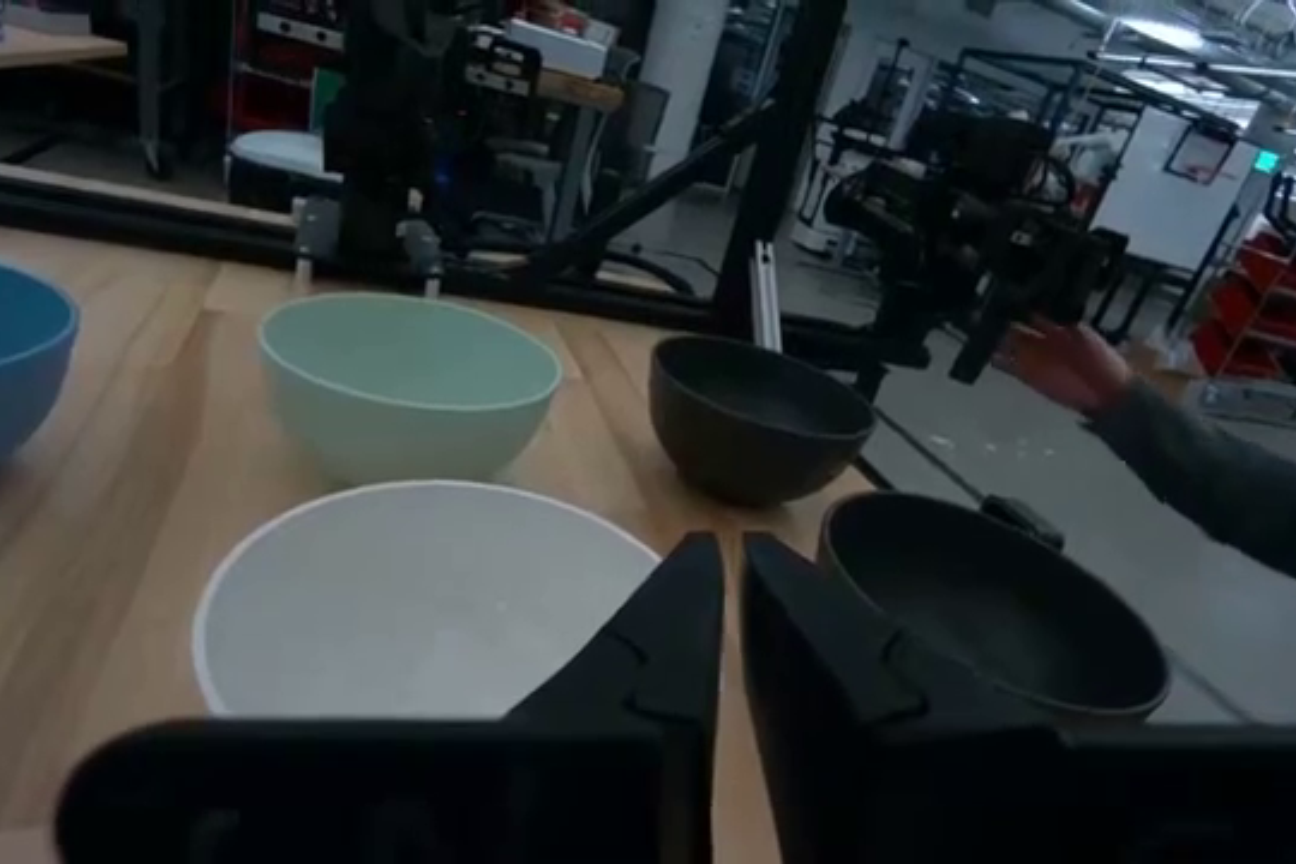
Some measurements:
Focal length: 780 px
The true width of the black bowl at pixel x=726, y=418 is 12.8 centimetres.
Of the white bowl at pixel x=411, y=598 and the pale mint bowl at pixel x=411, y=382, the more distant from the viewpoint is the pale mint bowl.
